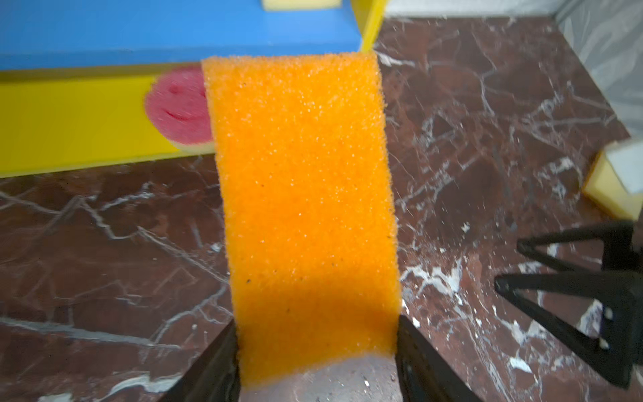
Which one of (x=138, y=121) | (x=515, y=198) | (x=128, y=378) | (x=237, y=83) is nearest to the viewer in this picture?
(x=237, y=83)

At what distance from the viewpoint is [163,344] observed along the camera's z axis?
0.758ft

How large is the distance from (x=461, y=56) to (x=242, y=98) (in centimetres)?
50.3

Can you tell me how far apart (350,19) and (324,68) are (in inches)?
6.09

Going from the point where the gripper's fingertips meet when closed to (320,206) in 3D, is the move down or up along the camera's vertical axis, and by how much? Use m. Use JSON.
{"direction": "up", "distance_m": 0.049}

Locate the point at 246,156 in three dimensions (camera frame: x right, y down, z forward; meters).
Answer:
(-0.027, -0.015, 0.084)

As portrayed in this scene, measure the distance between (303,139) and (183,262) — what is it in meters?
0.244

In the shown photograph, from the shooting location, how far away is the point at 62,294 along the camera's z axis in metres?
0.234

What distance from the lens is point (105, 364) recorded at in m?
0.220

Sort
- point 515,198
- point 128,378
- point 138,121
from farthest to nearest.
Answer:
point 515,198 → point 138,121 → point 128,378

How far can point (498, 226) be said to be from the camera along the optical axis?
1.059 ft

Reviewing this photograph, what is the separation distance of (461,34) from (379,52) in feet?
0.629

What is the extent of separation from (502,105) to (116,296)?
61.9 cm

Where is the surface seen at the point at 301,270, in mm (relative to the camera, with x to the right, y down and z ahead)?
(-7, 24, 84)

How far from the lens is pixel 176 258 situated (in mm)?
258

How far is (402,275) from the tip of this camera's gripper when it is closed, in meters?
0.219

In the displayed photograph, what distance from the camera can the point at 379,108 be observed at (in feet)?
0.294

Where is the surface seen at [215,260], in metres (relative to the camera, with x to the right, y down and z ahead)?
(-0.122, 0.065, 0.262)

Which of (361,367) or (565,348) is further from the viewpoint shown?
(565,348)

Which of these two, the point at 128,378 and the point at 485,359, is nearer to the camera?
the point at 128,378

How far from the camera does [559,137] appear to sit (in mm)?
394

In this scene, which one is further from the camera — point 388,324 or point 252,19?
point 252,19

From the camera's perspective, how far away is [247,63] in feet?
0.278

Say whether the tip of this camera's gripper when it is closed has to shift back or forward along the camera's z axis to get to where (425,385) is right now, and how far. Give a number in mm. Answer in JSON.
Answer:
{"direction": "back", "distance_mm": 27}

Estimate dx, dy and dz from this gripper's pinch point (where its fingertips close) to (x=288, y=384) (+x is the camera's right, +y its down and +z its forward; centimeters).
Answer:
(-3.3, 12.7, 14.0)

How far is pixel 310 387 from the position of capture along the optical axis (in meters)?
0.235

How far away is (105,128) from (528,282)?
18.46 inches
